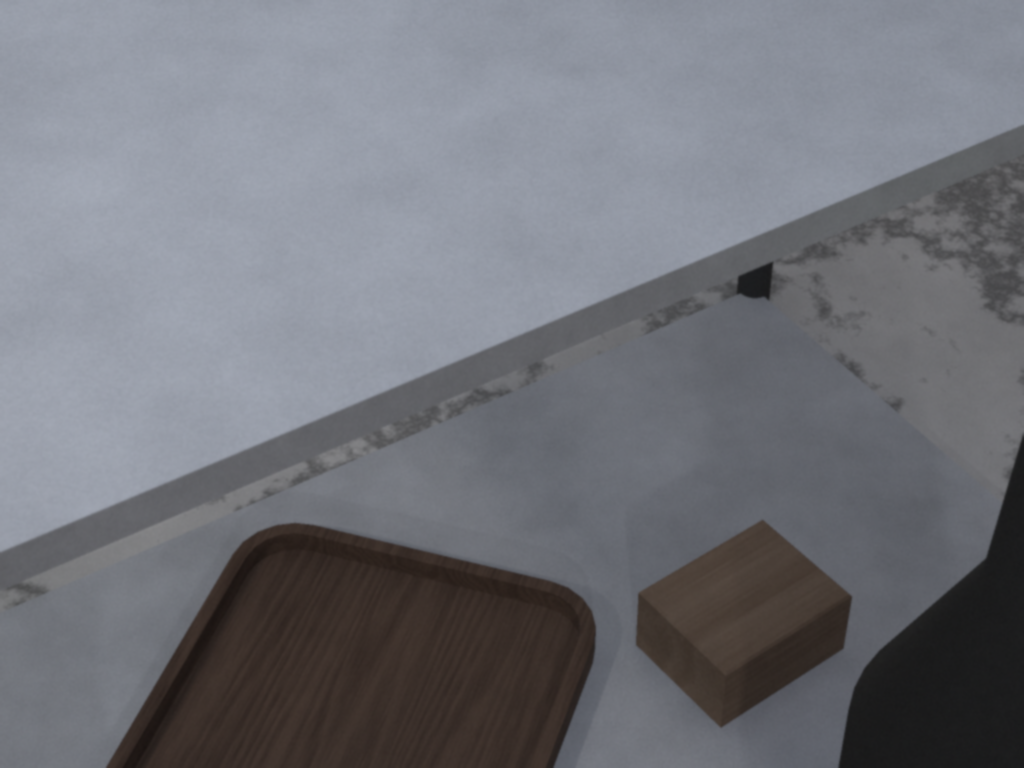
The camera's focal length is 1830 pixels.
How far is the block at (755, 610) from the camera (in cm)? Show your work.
True span ≈ 6.6 cm
Edges: (663, 670), (820, 569)
Apparent span = √((820 - 663)² + (670 - 569)²) = 187 px
Distance = focal length × true span / apparent span = 1830 × 6.6 / 187 = 64.6 cm
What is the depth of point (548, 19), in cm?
39.8
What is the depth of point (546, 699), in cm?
64.3
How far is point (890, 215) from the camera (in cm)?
86.6
